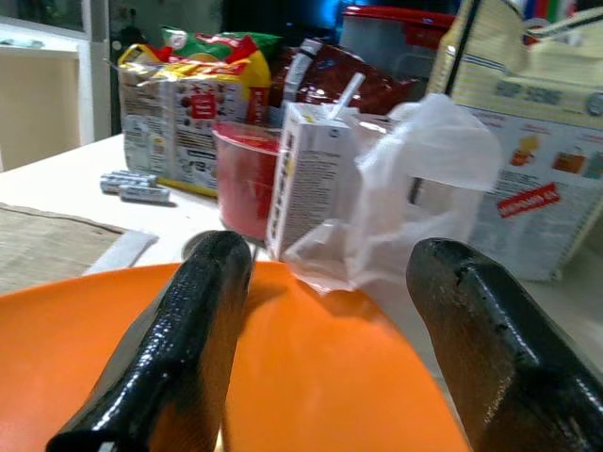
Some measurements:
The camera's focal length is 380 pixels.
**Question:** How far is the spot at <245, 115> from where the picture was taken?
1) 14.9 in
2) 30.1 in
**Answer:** 1

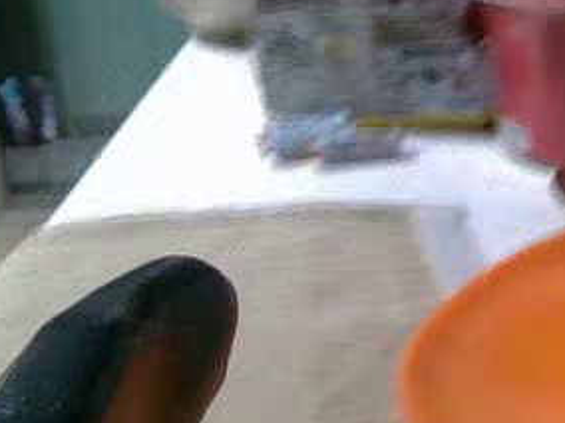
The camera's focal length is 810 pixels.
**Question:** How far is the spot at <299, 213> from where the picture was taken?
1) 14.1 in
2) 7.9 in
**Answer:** 1

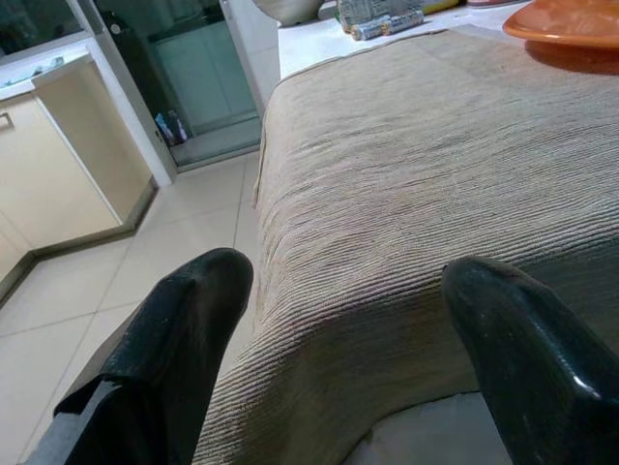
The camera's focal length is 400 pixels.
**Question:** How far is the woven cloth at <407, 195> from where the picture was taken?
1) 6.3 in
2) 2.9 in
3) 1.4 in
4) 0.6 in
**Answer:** 1

